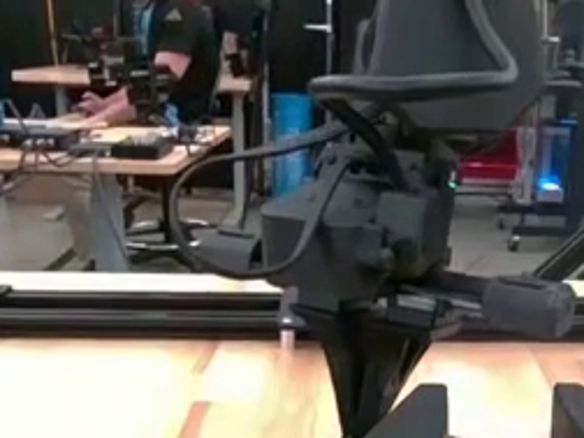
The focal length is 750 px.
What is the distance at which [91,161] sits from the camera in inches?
77.55

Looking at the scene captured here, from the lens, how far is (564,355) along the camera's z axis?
2.074ft

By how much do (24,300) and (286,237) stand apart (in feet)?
1.634

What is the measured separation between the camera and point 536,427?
0.511m

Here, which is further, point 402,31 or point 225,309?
point 225,309

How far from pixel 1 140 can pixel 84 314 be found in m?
1.565

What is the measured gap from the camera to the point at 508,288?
1.018 ft

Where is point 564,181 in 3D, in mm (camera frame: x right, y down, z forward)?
(1411, -201, 3759)

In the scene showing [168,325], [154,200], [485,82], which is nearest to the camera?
[485,82]

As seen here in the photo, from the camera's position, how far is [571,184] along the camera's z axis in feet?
11.823

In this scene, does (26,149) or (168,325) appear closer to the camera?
(168,325)

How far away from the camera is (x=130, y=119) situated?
254.3 centimetres

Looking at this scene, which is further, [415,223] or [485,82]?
[415,223]

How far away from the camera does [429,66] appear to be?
0.893 feet

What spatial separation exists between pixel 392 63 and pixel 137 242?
3295 millimetres

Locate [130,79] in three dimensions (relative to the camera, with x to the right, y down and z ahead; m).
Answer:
(-0.483, -0.425, 2.516)

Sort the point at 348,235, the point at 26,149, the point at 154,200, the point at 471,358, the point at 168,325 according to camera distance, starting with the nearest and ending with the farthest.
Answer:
1. the point at 348,235
2. the point at 471,358
3. the point at 168,325
4. the point at 26,149
5. the point at 154,200

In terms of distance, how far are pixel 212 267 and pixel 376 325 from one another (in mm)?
90

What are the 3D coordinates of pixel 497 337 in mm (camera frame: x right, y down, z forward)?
(187, 108, 664)

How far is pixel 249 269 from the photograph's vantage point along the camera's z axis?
0.375 meters

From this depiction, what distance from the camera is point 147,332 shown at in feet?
2.284

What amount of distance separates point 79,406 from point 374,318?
0.310 meters

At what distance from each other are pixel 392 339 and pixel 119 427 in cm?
26.8
